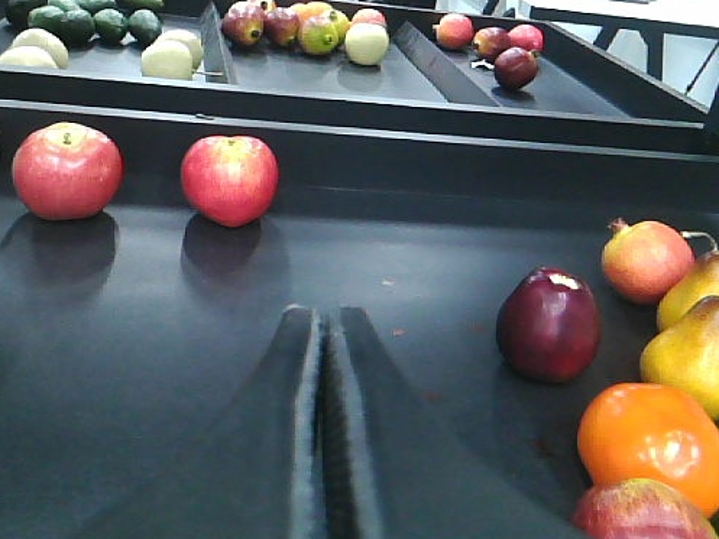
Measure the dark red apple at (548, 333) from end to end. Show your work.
Real size ≈ 8.6 cm
Edge pixels: (548, 268), (548, 382)
Size in pixels = 382 - 268 = 114 px
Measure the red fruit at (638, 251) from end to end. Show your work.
Real size ≈ 8.1 cm
Edge pixels: (610, 223), (671, 285)
Size in pixels = √((671 - 610)² + (285 - 223)²) = 87 px
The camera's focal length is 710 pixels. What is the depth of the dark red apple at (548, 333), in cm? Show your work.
Distance from the camera = focal length × real size / size in pixels = 710 × 8.6 / 114 = 53.6 cm
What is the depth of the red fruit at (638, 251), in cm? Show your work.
Distance from the camera = focal length × real size / size in pixels = 710 × 8.1 / 87 = 66.1 cm
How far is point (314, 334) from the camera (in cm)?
10.5
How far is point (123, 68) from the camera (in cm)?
116.4
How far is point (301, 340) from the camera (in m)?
0.103
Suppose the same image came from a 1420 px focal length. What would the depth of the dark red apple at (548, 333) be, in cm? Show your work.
Distance from the camera = focal length × real size / size in pixels = 1420 × 8.6 / 114 = 107.1 cm
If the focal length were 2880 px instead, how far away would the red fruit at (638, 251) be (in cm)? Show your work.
Distance from the camera = focal length × real size / size in pixels = 2880 × 8.1 / 87 = 268.1 cm
